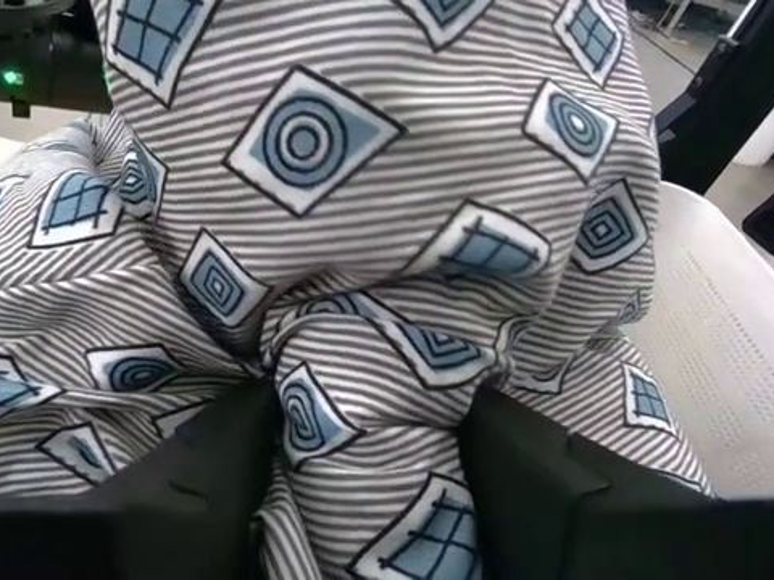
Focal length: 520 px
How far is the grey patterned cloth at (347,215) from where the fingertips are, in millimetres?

43 millimetres

